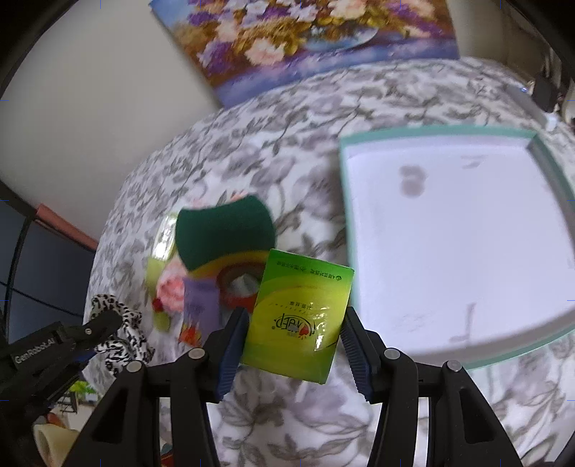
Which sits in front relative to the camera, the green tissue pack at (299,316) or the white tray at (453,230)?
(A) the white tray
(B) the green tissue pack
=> B
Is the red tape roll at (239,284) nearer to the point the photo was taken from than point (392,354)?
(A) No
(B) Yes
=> A
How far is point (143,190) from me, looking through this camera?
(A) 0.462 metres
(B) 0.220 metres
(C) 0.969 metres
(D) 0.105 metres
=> A
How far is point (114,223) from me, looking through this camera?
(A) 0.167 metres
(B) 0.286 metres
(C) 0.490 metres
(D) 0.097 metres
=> C
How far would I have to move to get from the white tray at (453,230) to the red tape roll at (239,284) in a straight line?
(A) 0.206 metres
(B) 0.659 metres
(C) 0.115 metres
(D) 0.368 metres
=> A
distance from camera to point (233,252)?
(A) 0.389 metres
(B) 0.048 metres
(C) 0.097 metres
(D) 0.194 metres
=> D
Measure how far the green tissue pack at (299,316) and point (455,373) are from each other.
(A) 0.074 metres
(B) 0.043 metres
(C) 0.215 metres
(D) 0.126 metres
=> A
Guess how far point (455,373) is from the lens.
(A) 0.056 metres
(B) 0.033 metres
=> A
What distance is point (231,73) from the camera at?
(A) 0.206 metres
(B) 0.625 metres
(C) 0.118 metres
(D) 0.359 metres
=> D
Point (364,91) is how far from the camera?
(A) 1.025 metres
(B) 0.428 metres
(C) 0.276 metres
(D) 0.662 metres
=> C
